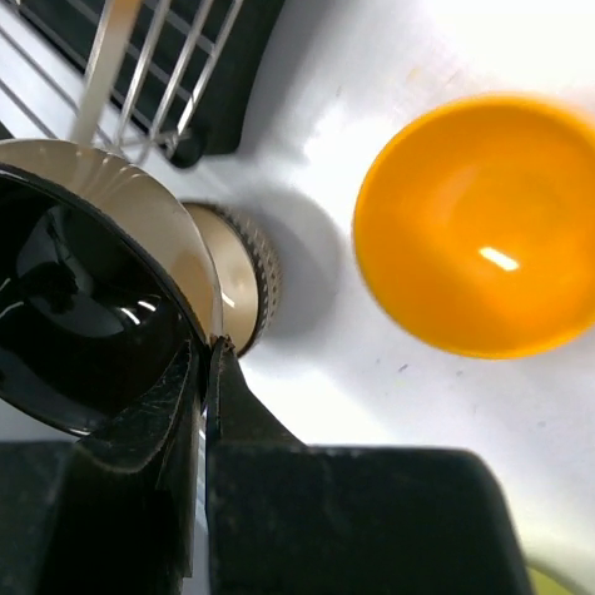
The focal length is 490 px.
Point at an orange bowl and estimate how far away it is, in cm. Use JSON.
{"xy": [486, 207], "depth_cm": 23.6}
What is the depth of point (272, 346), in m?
0.371
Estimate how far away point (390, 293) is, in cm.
24.5
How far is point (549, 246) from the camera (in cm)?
22.2
